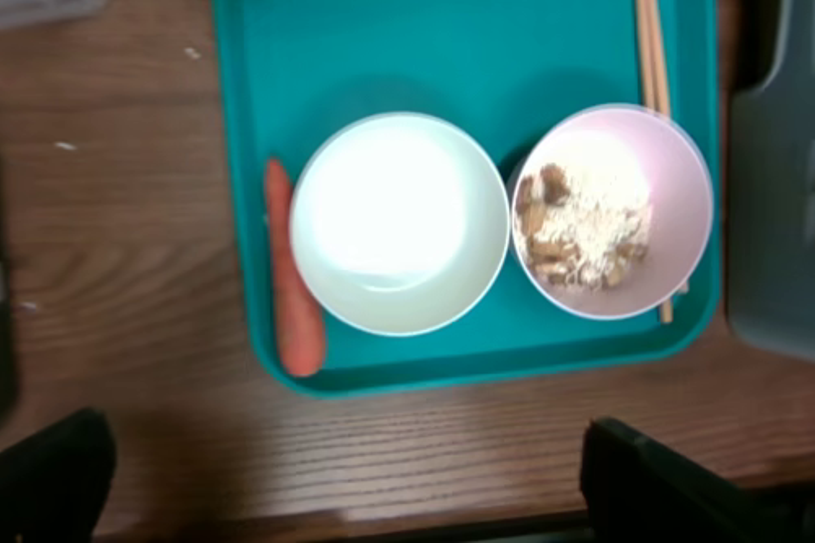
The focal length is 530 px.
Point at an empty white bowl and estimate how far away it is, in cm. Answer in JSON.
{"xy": [396, 223], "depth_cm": 32.6}
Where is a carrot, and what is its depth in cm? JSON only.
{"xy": [295, 290], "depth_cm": 30.6}
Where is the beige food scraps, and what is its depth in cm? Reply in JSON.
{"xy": [579, 225], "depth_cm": 31.3}
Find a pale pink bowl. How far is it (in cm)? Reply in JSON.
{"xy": [674, 163], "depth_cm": 30.7}
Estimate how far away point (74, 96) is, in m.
0.311
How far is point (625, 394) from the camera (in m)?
0.360
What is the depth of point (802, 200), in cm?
30.3
